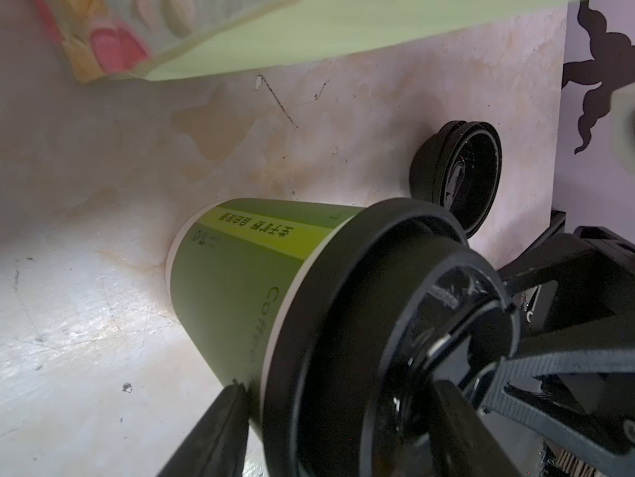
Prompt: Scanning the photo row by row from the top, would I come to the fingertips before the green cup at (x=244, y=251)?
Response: No.

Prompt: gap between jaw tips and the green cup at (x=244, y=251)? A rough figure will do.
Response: Around 2 in.

